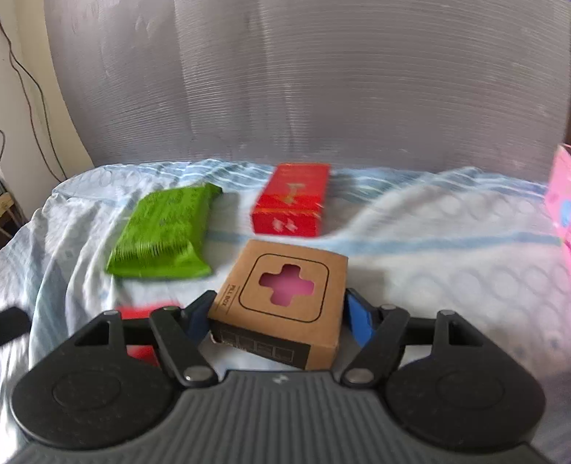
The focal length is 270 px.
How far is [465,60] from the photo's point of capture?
173 mm

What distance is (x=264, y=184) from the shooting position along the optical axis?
0.874ft

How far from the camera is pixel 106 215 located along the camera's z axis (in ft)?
0.882

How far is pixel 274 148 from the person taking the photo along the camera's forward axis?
1.001 feet

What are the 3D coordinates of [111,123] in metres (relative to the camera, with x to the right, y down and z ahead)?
(-0.275, -0.173, 0.341)

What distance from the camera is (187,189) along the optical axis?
23.7 cm

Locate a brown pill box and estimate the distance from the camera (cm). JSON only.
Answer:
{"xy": [285, 307], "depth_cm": 11.0}

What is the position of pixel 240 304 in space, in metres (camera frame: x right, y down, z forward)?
(-0.019, 0.031, 0.112)

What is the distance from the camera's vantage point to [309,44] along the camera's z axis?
8.51 inches

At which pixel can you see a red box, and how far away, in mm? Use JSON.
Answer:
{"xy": [290, 199], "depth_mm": 204}

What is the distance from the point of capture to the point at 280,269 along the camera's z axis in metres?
0.126

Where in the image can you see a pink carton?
[564,201]

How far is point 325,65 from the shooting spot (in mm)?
226

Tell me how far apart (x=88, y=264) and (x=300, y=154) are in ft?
0.818

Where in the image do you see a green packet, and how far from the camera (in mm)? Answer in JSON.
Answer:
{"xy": [164, 234], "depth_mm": 184}

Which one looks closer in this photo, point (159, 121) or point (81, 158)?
point (159, 121)

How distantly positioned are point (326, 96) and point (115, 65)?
0.296 meters

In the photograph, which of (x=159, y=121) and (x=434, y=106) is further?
(x=159, y=121)

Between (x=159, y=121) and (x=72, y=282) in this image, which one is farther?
(x=159, y=121)

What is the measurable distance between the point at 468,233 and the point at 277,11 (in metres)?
0.261

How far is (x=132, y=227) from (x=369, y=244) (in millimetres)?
182
